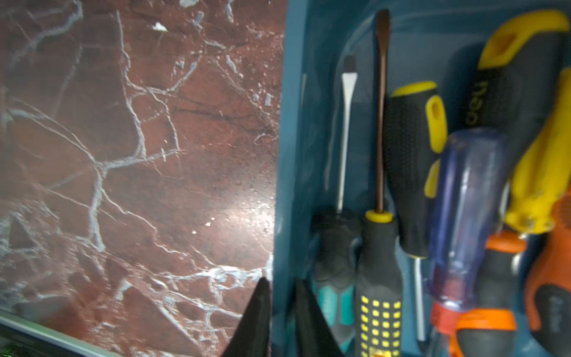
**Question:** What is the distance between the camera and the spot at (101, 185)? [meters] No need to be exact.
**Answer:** 0.17

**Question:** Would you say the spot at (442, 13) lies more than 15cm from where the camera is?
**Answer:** No

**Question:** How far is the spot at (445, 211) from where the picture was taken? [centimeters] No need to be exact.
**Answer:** 9

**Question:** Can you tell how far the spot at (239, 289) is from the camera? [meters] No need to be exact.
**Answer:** 0.16

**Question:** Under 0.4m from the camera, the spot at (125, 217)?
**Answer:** Yes

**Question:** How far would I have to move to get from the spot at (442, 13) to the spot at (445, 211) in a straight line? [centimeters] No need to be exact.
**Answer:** 9

